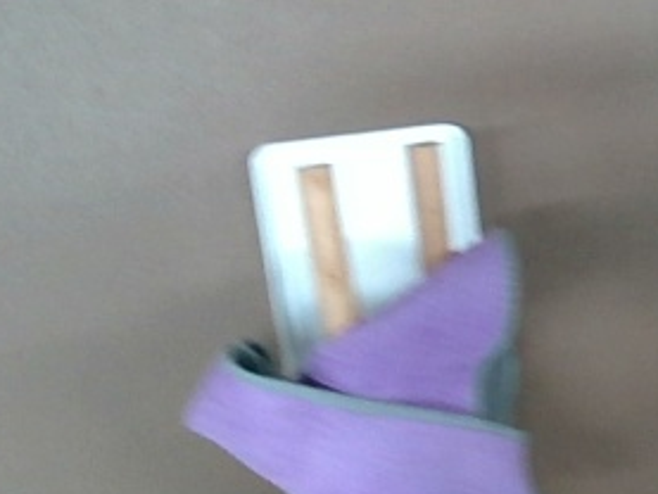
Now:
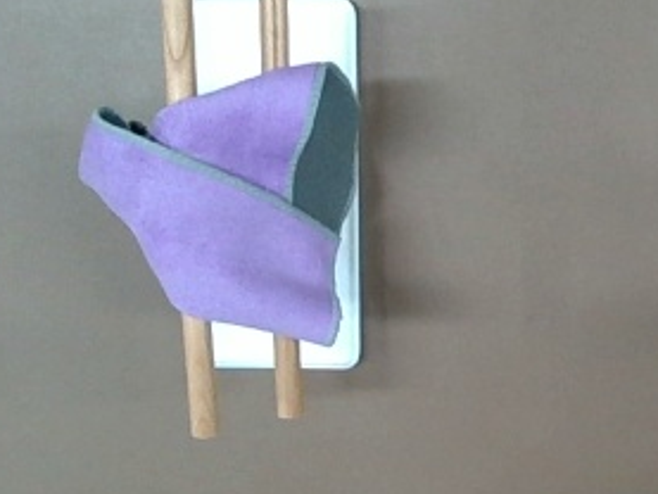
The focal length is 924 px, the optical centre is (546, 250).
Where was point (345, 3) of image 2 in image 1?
[455, 130]
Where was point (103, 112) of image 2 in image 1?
[239, 358]
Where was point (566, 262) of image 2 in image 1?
out of view
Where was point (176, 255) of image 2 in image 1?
out of view
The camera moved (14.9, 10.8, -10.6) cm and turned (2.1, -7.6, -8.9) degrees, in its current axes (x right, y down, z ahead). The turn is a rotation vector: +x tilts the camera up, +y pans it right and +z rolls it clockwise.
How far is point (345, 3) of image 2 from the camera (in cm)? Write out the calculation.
In image 1: (455, 130)
Lens distortion: small
Corrected for the turn = (455, 130) rotated by (-2.1, 7.6, 8.9) degrees = (594, 161)
Disparity in x = 594 - 345 = 249 px
Pixels from centre = 594 - 546 = 48 px
Depth = (focal length * move right - pixels from centre * move ahead) / disparity = (924 * 14.9 - 48 * (-10.6)) / 249 = (13767.6 - (-508.8)) / 249 = 14276.4 / 249 = 57.3 cm
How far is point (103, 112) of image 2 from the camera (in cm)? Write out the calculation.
In image 1: (239, 358)
Lens distortion: small
Corrected for the turn = (239, 358) rotated by (-2.1, 7.6, 8.9) degrees = (354, 350)
Disparity in x = 354 - 103 = 251 px
Pixels from centre = 354 - 546 = -192 px
Depth = (focal length * move right - pixels from centre * move ahead) / disparity = (924 * 14.9 - (-192) * (-10.6)) / 251 = (13767.6 - 2035.2) / 251 = 11732.4 / 251 = 46.7 cm
